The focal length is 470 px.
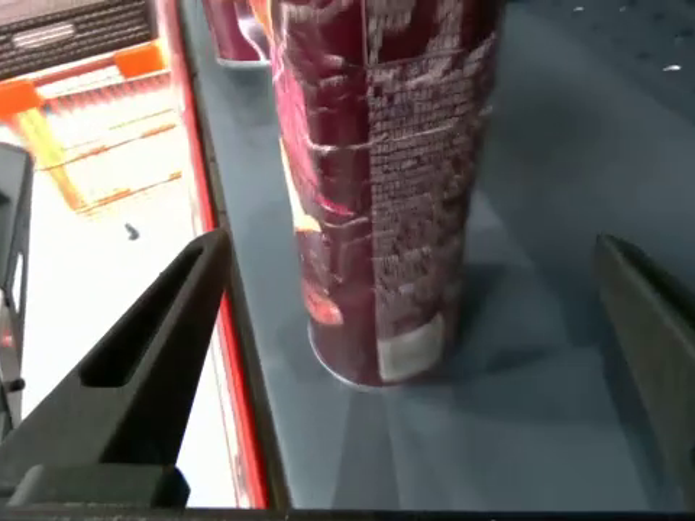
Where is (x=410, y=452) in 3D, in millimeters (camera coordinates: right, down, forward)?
(26, 79, 195)

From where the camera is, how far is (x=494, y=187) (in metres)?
0.297

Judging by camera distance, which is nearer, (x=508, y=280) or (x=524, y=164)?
(x=508, y=280)

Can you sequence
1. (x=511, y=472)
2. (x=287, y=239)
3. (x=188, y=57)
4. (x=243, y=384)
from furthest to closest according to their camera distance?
(x=188, y=57)
(x=287, y=239)
(x=243, y=384)
(x=511, y=472)

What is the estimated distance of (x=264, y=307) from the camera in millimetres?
248

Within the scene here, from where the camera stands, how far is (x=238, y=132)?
35.5cm

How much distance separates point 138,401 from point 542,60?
418 millimetres

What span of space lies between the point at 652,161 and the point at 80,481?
346mm

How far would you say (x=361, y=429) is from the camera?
203 millimetres

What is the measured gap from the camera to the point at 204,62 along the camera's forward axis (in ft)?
1.400

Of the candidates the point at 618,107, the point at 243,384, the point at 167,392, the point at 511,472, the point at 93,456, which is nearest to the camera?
the point at 93,456

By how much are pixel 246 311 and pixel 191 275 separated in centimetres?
15.0

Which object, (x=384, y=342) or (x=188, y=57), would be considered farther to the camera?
(x=188, y=57)

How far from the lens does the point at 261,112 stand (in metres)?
0.372

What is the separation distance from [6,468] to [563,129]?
353 millimetres

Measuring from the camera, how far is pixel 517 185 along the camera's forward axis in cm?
29.6

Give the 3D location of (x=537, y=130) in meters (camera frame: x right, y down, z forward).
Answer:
(0.137, -0.093, 0.331)

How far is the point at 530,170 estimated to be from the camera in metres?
0.305

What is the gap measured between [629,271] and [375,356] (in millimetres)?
112

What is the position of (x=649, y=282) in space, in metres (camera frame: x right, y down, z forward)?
(0.064, 0.005, 0.096)

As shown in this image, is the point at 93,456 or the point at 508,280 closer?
the point at 93,456

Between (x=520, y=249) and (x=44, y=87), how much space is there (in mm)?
759

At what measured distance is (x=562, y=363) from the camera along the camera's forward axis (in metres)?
0.214
